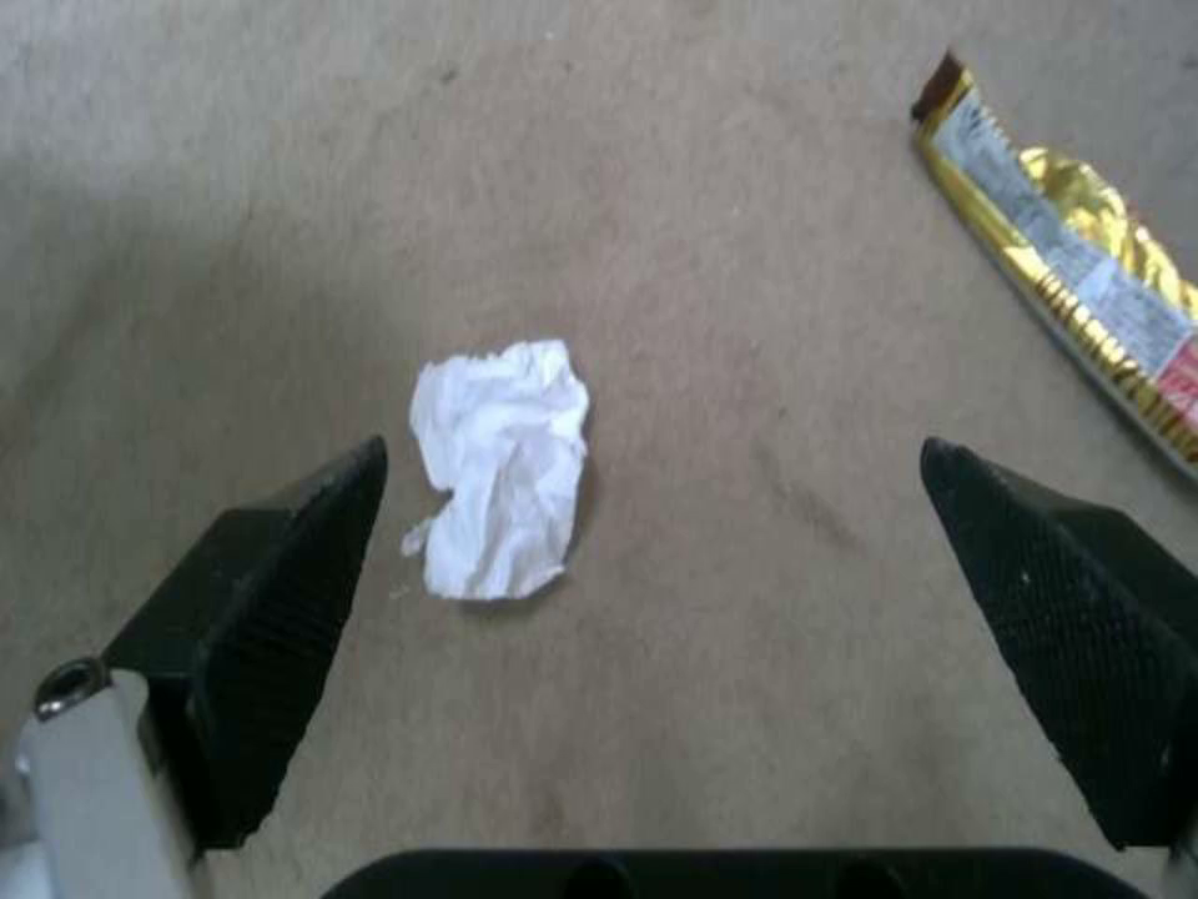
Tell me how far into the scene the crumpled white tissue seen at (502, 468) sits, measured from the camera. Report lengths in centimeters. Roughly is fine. about 26 centimeters
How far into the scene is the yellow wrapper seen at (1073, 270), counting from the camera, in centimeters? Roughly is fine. about 30 centimeters
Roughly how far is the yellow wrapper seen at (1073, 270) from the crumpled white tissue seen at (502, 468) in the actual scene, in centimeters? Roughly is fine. about 29 centimeters
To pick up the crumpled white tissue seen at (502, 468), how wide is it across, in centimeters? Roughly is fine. about 8 centimeters
